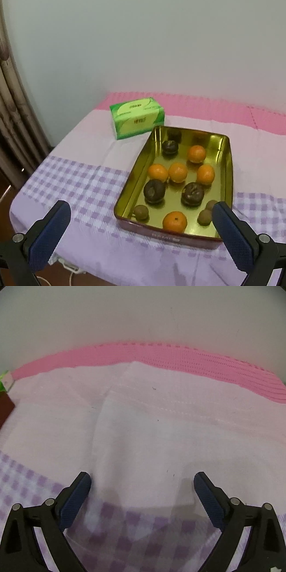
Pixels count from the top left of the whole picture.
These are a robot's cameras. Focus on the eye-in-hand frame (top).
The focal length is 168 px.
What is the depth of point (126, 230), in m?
0.26
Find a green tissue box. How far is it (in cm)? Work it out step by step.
Position in the image: (137, 117)
Edges: (113, 122), (164, 112)
Span in the image = √((164 − 113)² + (122 − 112)²) = 52 px
Physical span ≈ 13.4 cm
Depth = focal length × physical span / span in the image = 168 × 13.4 / 52 = 43.3 cm
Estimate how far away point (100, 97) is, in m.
0.73
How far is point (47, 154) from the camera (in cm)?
114.5
